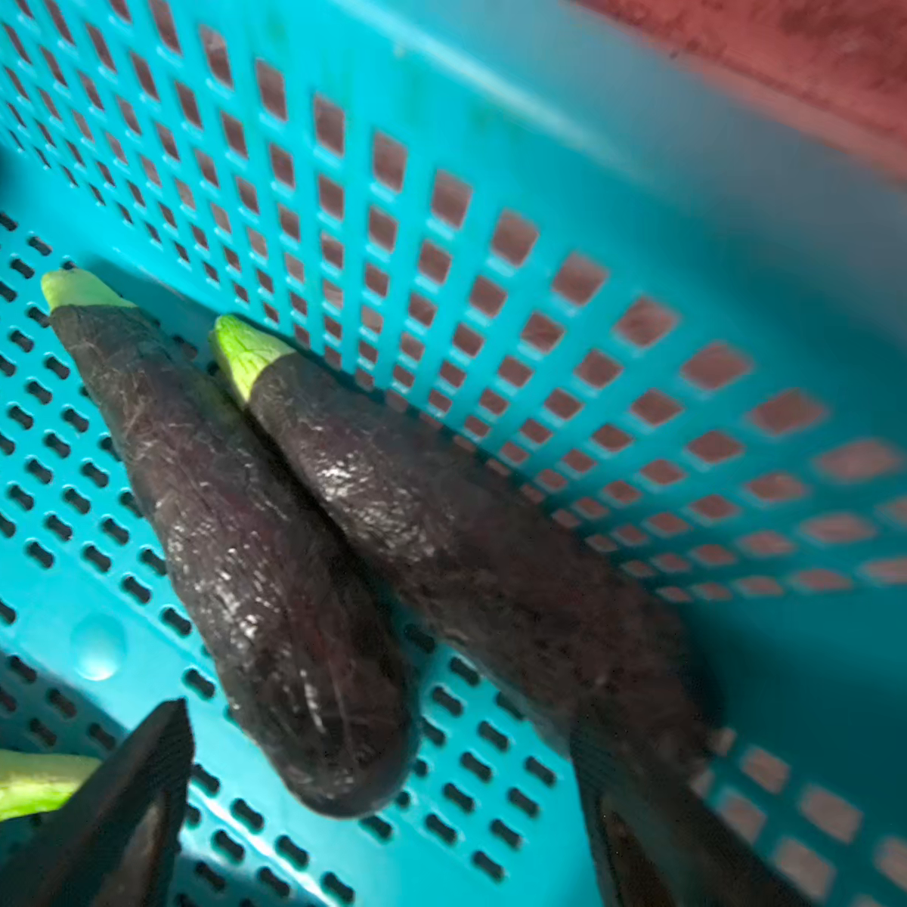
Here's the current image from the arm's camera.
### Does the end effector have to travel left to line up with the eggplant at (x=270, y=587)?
yes

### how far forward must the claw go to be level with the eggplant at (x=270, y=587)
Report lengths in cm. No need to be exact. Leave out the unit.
3

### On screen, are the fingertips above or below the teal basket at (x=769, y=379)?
below

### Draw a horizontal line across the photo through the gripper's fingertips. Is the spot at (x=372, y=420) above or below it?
above

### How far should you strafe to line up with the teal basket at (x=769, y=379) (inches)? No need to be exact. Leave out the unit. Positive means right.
2

